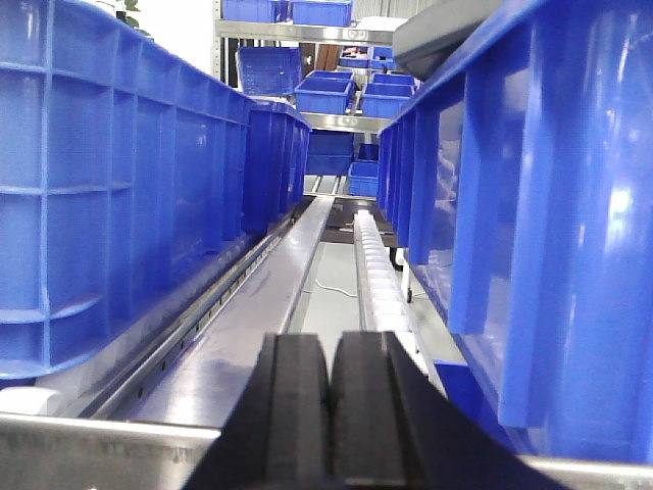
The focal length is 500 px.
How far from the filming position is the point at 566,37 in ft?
0.547

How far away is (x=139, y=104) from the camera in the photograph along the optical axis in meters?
0.285

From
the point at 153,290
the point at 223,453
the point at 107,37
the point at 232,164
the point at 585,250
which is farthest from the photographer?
the point at 232,164

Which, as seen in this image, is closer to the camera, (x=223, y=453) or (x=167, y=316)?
(x=223, y=453)

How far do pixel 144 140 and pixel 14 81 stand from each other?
0.324ft

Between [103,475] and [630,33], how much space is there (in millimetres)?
229

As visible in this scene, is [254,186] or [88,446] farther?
[254,186]

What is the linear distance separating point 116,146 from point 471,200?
0.606 feet

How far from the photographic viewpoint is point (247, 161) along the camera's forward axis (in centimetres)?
63.6

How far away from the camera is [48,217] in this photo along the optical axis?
0.218 metres

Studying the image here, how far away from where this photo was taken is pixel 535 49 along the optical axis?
177 millimetres

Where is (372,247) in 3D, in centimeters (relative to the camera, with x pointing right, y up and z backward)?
(6.7, -2.6, -72.8)

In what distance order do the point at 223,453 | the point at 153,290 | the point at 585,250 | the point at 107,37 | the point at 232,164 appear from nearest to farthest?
1. the point at 223,453
2. the point at 585,250
3. the point at 107,37
4. the point at 153,290
5. the point at 232,164

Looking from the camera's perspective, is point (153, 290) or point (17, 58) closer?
point (17, 58)

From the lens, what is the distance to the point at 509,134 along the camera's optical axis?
216 mm

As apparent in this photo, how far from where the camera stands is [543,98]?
175 mm

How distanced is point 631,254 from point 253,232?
543 millimetres

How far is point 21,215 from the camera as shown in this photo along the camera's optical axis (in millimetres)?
216

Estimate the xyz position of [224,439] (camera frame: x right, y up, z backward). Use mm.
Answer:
(-15, -31, -76)

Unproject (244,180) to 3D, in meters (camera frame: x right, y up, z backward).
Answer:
(-0.104, 0.063, -0.638)

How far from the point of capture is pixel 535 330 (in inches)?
7.58

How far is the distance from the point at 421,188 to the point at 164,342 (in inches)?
9.81

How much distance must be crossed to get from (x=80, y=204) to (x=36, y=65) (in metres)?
0.061
